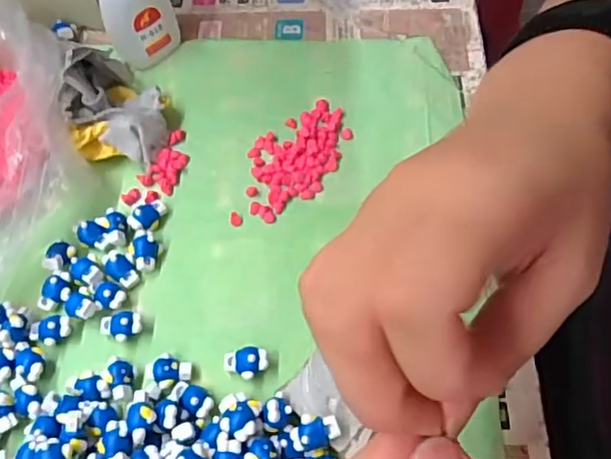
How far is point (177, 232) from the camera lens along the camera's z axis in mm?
327

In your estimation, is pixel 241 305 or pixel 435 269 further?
pixel 241 305

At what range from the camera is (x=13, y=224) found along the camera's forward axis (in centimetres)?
29.7

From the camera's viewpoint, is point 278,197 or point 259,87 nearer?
point 278,197

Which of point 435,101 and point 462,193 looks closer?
point 462,193

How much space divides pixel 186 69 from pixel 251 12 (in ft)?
0.220

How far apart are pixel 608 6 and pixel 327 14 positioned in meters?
0.208

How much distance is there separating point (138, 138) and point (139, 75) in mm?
73

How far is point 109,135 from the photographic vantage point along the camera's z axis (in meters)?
0.338

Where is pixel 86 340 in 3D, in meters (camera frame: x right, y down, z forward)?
(-0.113, 0.057, 0.299)

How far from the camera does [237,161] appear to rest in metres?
0.349

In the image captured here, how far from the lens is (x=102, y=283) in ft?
1.002

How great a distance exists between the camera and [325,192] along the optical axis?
1.103 feet

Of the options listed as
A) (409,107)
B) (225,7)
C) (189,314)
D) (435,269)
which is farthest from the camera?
(225,7)

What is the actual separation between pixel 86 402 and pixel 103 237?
90 mm

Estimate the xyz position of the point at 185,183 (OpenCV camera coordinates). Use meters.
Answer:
(-0.071, -0.027, 0.344)

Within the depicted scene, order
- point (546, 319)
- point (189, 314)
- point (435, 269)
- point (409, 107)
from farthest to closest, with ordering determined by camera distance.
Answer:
point (409, 107) → point (189, 314) → point (546, 319) → point (435, 269)

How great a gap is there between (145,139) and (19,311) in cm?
11.7

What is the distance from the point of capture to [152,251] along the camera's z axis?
31.2cm

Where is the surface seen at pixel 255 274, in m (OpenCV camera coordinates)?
(-0.027, 0.024, 0.312)

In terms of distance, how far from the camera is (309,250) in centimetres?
31.6

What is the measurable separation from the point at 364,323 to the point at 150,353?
187 mm

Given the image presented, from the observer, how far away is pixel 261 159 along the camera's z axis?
347 millimetres
